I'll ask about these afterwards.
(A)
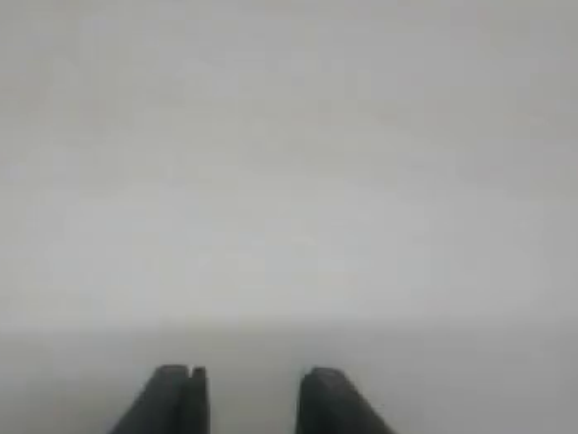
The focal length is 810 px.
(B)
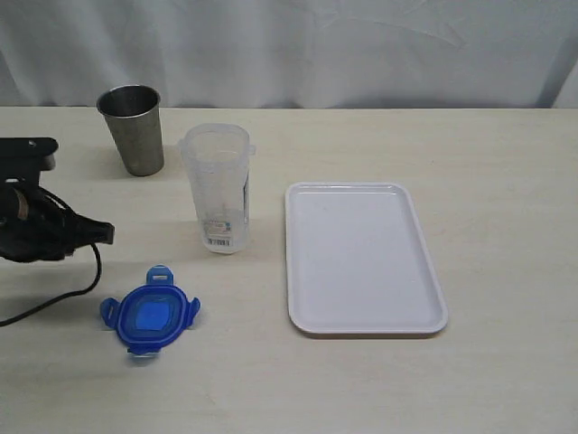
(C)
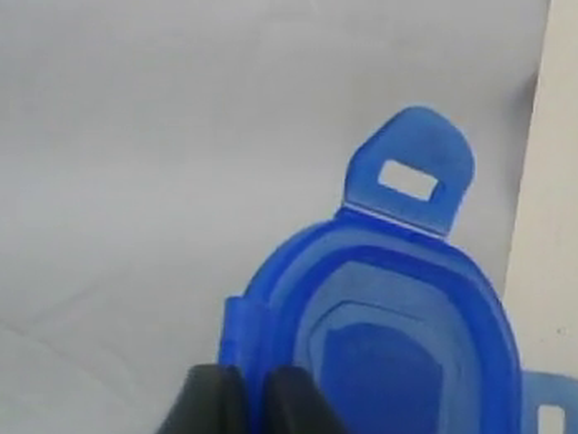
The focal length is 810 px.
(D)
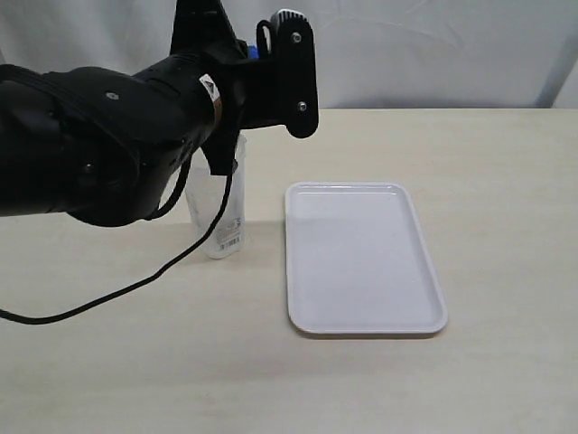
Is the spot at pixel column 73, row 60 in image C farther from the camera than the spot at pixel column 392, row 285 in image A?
Yes.
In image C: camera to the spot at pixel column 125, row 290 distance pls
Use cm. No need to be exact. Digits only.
47
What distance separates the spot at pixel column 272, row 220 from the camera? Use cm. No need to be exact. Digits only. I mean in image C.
49
